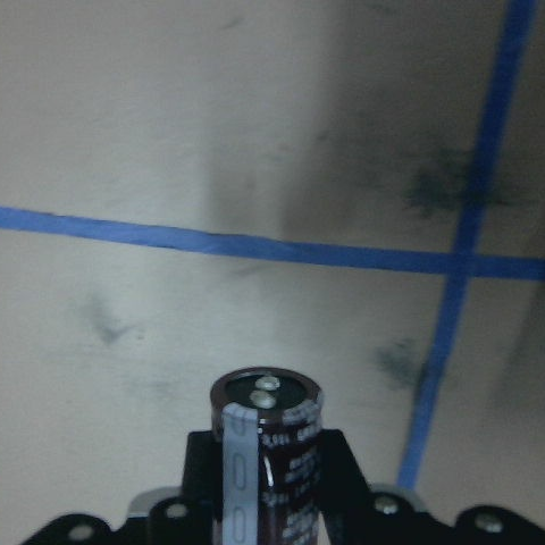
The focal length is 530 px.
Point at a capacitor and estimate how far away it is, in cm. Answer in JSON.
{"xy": [267, 408], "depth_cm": 13.4}
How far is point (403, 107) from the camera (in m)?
0.222
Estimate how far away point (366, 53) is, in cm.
21.8
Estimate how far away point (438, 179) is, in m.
0.229
